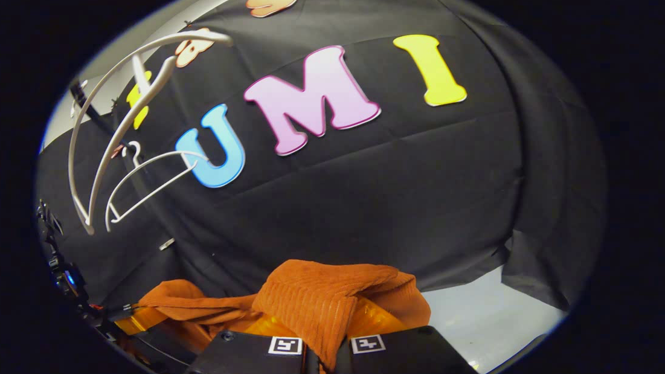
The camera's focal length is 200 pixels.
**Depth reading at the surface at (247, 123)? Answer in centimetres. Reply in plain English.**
Somewhere near 53.9 centimeters.

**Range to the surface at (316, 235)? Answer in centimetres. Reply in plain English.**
Close to 66.4 centimeters.

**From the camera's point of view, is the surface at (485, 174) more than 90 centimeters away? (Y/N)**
N

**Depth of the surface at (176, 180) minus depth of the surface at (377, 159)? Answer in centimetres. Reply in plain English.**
by 11.8 centimeters

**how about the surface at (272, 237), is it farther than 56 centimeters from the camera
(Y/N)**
Y

